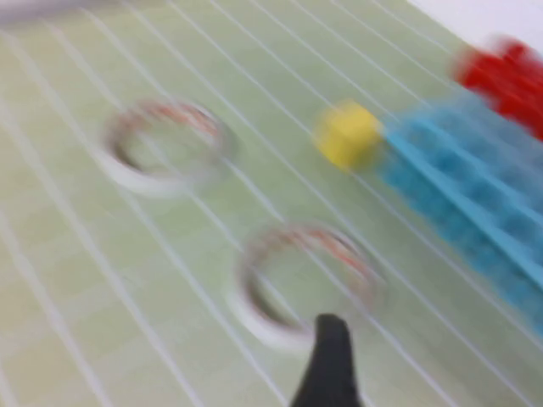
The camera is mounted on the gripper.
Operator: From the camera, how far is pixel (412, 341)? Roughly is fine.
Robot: The depth is 35 centimetres.
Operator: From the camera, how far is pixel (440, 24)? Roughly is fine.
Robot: The depth is 55 centimetres.
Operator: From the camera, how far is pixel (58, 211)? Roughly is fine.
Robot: The depth is 36 centimetres.
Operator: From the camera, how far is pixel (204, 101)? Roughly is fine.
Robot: The depth is 44 centimetres.
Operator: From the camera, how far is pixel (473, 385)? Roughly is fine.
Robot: The depth is 33 centimetres.
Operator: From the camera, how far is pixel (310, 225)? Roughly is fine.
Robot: The depth is 37 centimetres.
